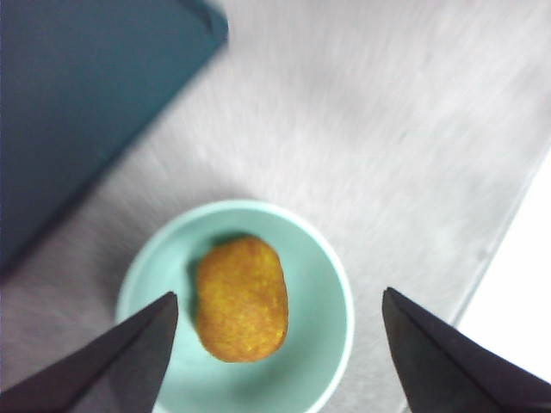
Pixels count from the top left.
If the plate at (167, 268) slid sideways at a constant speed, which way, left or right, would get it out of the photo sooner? left
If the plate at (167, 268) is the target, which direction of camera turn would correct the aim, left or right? left
